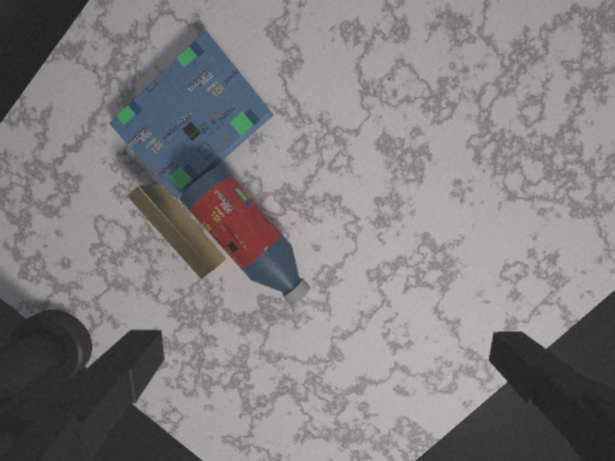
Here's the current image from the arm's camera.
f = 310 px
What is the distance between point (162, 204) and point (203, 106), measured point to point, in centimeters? 11.2 centimetres
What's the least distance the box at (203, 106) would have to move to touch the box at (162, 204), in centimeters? 0.9 centimetres
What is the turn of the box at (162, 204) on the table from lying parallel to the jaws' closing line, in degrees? 50 deg
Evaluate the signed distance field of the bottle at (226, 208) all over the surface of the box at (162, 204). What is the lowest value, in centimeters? 1.7 centimetres
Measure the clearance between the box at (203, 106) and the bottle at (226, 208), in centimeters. 1.1 centimetres
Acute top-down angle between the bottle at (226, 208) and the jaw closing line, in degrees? 49 deg
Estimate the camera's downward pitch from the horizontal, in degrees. 81 deg
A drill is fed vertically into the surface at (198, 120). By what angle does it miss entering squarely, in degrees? 0 deg
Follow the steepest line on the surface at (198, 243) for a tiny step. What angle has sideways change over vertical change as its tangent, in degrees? 0 deg
